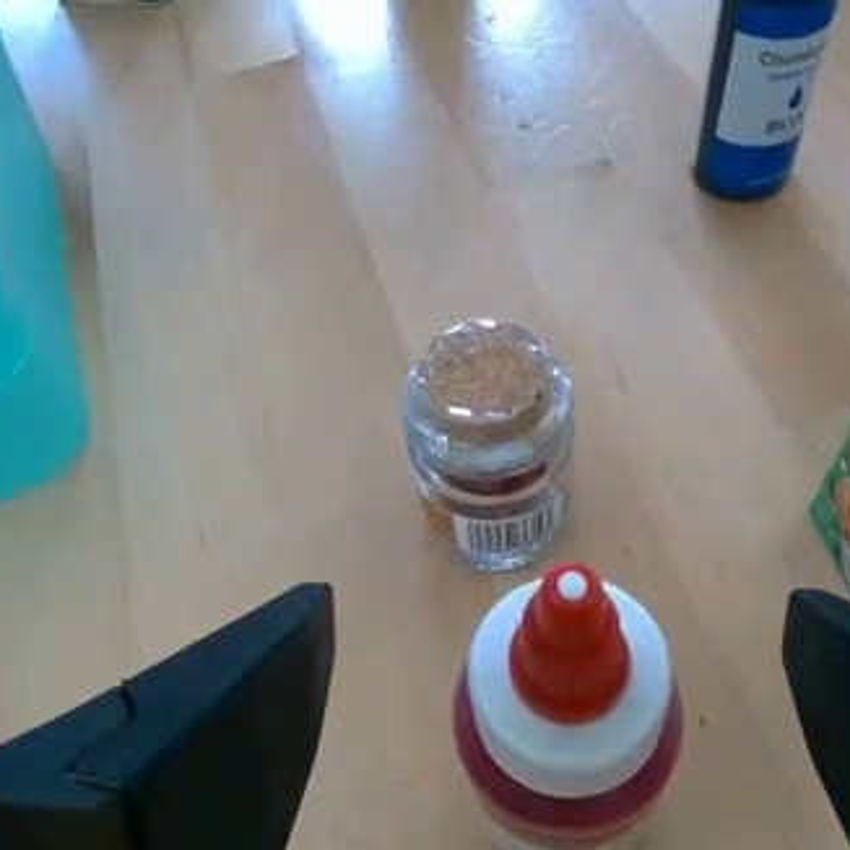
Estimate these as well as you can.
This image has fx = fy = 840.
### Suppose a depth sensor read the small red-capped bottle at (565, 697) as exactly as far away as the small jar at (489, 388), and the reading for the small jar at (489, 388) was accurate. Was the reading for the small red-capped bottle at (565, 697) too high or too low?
Too high

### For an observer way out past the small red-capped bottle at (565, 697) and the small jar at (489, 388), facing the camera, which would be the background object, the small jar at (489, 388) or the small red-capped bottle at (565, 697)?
The small red-capped bottle

